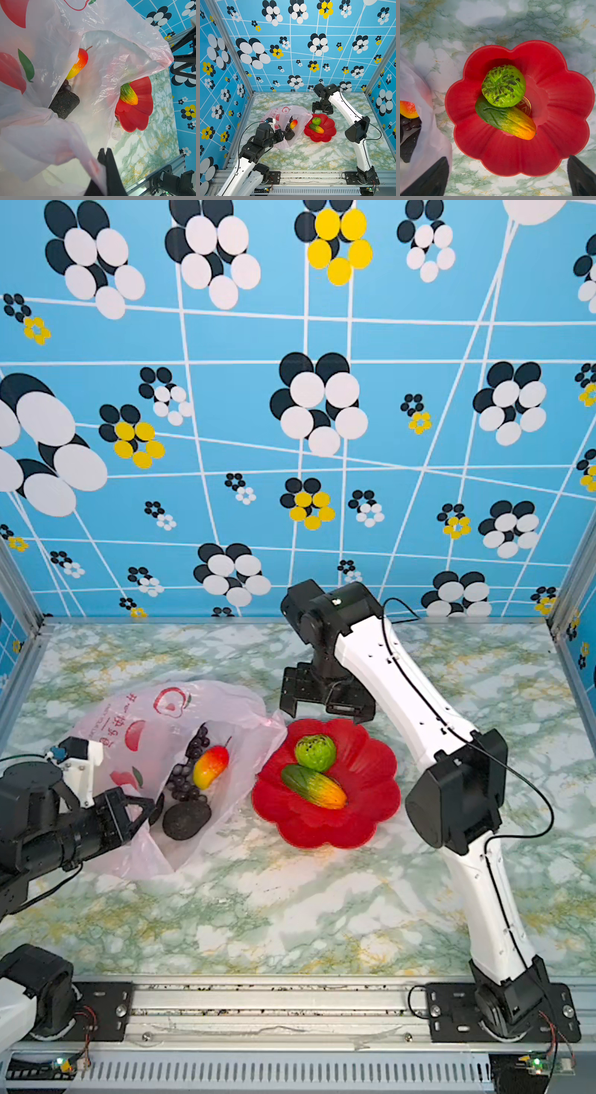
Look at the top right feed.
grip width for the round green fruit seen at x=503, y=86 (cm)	6.5
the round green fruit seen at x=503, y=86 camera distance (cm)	17.9
